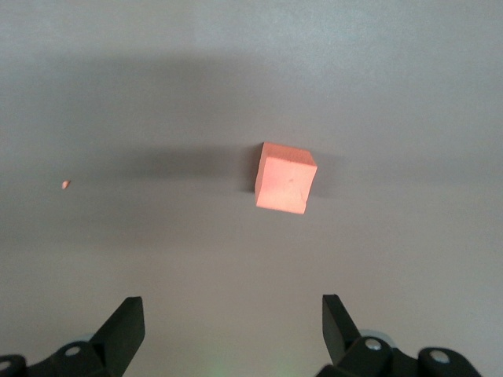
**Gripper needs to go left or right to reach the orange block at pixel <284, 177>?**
Right

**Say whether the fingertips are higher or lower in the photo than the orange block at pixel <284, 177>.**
Lower

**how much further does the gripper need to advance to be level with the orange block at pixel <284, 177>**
19.3 centimetres

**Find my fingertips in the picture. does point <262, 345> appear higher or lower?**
Lower

